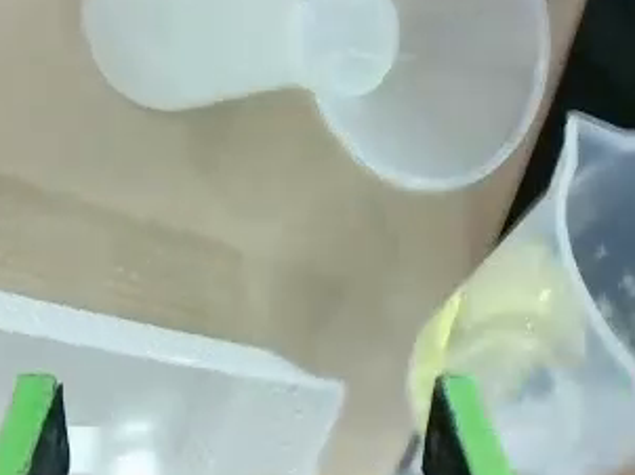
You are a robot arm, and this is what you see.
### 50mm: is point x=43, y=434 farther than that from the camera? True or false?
true

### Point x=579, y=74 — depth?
631mm

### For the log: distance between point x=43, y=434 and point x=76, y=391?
344mm

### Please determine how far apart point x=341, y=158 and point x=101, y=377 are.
214mm

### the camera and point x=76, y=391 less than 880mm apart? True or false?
true

